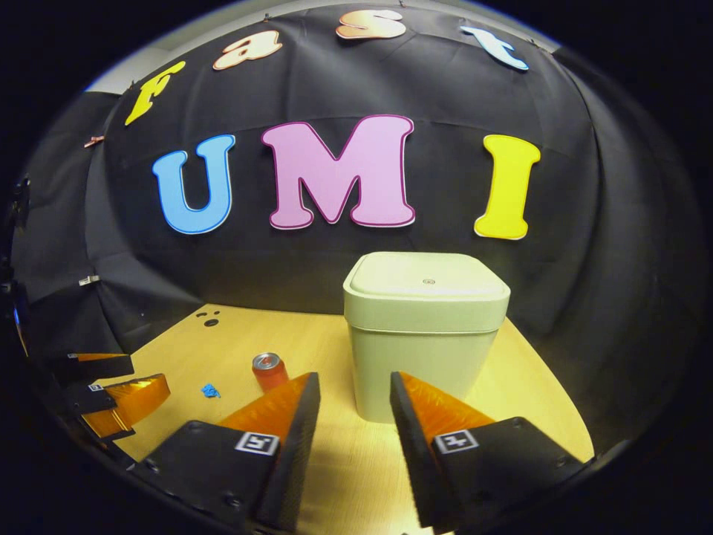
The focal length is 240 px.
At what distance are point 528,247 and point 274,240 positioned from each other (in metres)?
0.682

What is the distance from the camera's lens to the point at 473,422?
0.075 meters

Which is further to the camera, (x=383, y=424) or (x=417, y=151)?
(x=417, y=151)

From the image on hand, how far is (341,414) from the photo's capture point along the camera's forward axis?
36.2 cm

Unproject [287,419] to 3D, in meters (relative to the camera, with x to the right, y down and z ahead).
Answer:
(-0.032, 0.079, 0.085)

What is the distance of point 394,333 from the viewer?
0.254m

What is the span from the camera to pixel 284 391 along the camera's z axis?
0.371 feet

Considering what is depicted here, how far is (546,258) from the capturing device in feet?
1.693

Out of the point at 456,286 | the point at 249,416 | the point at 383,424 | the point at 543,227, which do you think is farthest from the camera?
the point at 543,227

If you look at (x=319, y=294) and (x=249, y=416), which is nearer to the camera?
(x=249, y=416)

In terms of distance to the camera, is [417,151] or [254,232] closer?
[417,151]

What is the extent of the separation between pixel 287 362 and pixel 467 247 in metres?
0.544

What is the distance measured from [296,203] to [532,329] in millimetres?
841

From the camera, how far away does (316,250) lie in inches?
24.04

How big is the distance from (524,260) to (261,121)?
0.793 m

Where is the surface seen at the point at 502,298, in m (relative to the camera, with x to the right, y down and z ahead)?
(0.158, 0.036, 0.223)

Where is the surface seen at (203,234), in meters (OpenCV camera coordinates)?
(-0.464, -0.118, 0.618)

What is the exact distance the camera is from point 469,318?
0.230 m

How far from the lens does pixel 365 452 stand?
272 millimetres

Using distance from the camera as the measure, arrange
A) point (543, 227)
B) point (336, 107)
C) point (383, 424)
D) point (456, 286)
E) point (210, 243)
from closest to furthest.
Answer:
point (456, 286) → point (383, 424) → point (336, 107) → point (543, 227) → point (210, 243)

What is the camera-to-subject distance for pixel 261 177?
1.726 ft

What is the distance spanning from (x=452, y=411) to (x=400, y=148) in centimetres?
52.6

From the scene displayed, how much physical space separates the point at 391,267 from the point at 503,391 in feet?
1.246
